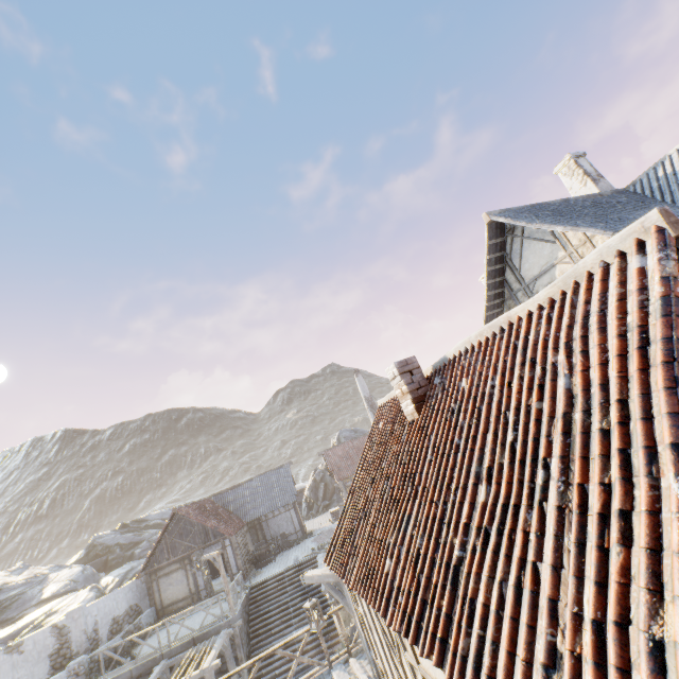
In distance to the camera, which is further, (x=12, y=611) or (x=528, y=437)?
(x=12, y=611)

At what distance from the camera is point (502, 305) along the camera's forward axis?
12.0 meters

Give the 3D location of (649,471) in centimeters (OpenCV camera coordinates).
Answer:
(210, 90, 230)

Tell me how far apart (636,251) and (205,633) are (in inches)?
865

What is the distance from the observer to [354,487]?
855 centimetres

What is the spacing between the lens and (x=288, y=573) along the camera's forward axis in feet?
67.8

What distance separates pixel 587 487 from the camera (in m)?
2.73

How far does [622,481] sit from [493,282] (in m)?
10.1

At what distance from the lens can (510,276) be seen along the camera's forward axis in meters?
11.4

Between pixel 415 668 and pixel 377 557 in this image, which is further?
pixel 377 557

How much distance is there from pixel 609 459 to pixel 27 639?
86.6ft

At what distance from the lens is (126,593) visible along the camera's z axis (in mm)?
20453

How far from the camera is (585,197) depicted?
40.5 feet

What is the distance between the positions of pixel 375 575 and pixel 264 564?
22.9 m

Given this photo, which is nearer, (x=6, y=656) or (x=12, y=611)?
(x=6, y=656)

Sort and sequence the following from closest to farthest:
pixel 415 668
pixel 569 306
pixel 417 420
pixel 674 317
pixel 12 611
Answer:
pixel 674 317 → pixel 569 306 → pixel 415 668 → pixel 417 420 → pixel 12 611

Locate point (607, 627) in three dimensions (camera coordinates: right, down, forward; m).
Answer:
(1.71, 1.84, 2.17)

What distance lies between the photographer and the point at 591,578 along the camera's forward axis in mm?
2346

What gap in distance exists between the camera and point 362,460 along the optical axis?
29.7 feet

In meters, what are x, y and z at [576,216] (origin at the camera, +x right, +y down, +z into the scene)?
(6.94, -3.58, 9.93)

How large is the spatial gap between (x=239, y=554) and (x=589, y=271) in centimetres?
2608

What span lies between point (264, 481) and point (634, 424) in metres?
31.4

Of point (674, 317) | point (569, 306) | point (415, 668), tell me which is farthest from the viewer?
point (415, 668)
